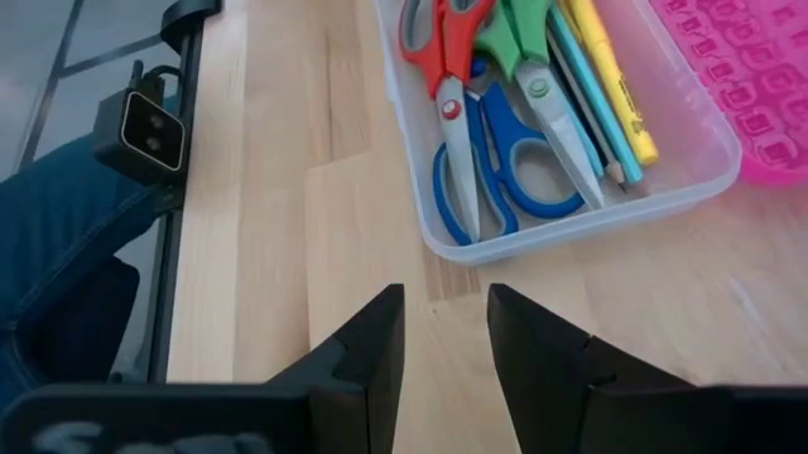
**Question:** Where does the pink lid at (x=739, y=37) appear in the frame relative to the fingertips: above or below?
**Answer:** The pink lid at (x=739, y=37) appears above the fingertips in the frame.

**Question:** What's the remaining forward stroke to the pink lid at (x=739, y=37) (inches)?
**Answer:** About 5.3 in along the axis.

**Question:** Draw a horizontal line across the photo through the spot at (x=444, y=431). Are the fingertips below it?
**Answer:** No.

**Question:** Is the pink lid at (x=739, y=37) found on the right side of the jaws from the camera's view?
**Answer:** yes

